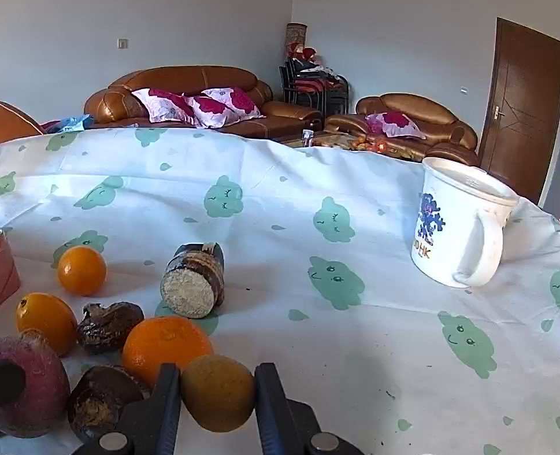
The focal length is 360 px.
Q: Estimate how far from the lens the spot at (480, 426) is.
A: about 16.3 cm
Q: Is the spot at (241, 276) further back in the scene than the spot at (416, 81)?
A: no
Q: How much distance separates the camera from the spot at (379, 73)?
A: about 384.0 cm
Q: Estimate how far from the lens the spot at (140, 294) is.
A: about 23.1 cm
Q: Along the viewing direction, how far away is the spot at (108, 143)?
A: about 41.5 cm
